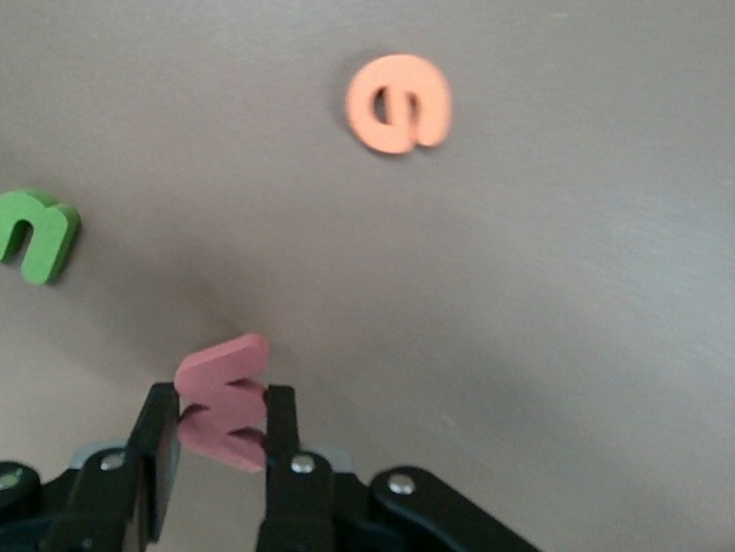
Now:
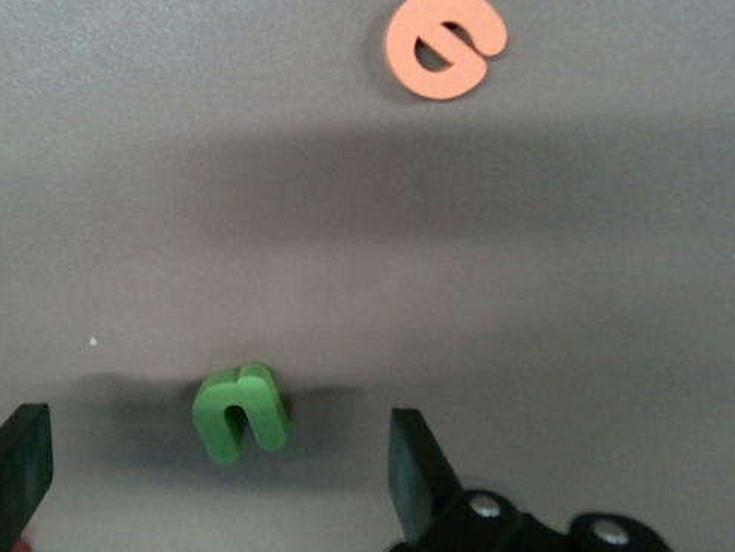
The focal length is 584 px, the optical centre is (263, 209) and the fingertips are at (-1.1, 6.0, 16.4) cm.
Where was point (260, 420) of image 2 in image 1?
[39, 249]
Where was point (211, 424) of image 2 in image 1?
out of view
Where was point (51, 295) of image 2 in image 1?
out of view
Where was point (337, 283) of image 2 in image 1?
[183, 204]
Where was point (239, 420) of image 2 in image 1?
[23, 237]
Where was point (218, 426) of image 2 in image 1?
[3, 227]
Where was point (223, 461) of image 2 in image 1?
out of view
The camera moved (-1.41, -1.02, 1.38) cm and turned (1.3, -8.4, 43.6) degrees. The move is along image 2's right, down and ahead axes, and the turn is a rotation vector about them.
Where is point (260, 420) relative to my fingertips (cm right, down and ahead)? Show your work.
In image 1: (39, 249)
Lens distortion: small
Without the rotation = (39, 249) rotated by (-1.3, 8.4, -43.6) degrees = (214, 368)
Disparity in y = 368 - 420 = -52 px
Pixels from centre = 368 - 209 = 159 px
Depth = (focal length · move down - pixels from centre · move ahead) / disparity = (584 · (-1.02) - 159 · 1.38) / (-52) = (-595.68 - 219.42) / (-52) = -815.1 / (-52) = 15.7 cm
Right of the camera = (x - centre x) · depth / focal length = (260 - 263) · 15.7 / 584 = -0.1 cm
Down from the camera = (y - centre y) · depth / focal length = (420 - 209) · 15.7 / 584 = 5.7 cm
Offset = (right, down, depth) - fingertips = (-0.1, 5.7, 15.7) - (-1.1, 6.0, 16.4) = (1.0, -0.3, -0.7) cm
Is that point where the fingertips would close? yes
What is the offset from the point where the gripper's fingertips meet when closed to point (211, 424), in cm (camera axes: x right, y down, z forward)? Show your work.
In image 1: out of view, so can't triangulate
Depth by eye ≈ 16.0 cm
Right of the camera = (x - centre x) · depth / focal length = (211 - 263) · 16.0 / 584 = -1.4 cm
Down from the camera = (y - centre y) · depth / focal length = (424 - 209) · 16.0 / 584 = 5.9 cm
Offset = (right, down, depth) - fingertips = (-1.4, 5.9, 16.0) - (-1.1, 6.0, 16.4) = (-0.3, -0.1, -0.4) cm
Is that point where the fingertips would close? yes
